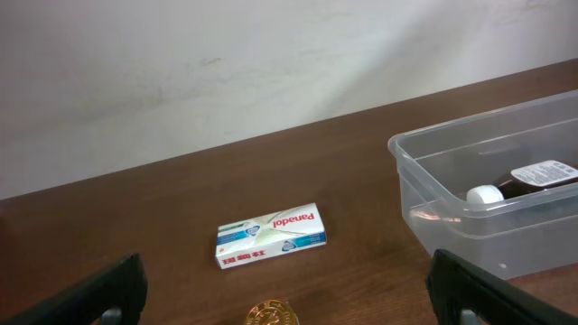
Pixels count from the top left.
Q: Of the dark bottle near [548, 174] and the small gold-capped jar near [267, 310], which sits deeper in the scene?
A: The dark bottle.
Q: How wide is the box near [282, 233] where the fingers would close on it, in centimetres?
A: I'd put it at 4.8 centimetres.
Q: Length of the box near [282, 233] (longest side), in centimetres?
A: Best guess, 12.2 centimetres.
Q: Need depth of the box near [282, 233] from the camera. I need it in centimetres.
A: 32.6 centimetres.
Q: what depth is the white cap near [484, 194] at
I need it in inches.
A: The white cap near [484, 194] sits about 11.2 inches away.
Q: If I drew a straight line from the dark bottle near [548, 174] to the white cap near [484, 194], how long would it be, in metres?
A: That's roughly 0.082 metres.
